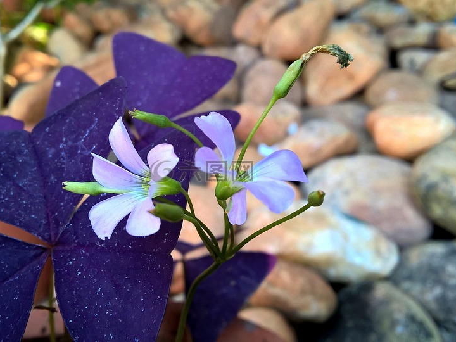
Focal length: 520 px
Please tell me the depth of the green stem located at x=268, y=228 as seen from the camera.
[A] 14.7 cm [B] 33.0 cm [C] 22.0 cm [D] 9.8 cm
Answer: D
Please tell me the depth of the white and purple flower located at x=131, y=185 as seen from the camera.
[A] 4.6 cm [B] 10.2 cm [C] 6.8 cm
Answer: B
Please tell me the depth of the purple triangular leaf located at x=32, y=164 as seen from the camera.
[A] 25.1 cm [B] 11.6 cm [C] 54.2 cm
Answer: B
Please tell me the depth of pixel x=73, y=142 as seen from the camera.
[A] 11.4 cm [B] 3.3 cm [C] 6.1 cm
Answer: A
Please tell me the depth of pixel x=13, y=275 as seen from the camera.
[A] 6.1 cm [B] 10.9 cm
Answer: B
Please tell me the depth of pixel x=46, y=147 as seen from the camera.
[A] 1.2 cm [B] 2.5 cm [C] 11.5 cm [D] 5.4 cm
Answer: C
